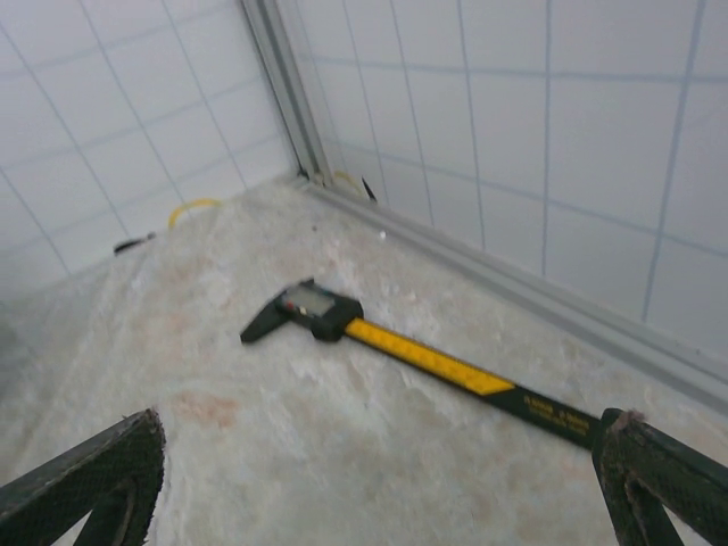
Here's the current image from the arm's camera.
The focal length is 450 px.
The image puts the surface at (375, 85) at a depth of 414 mm.
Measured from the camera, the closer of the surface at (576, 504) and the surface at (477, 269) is the surface at (576, 504).
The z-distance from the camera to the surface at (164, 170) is 524 mm.
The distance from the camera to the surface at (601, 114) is 244 mm.
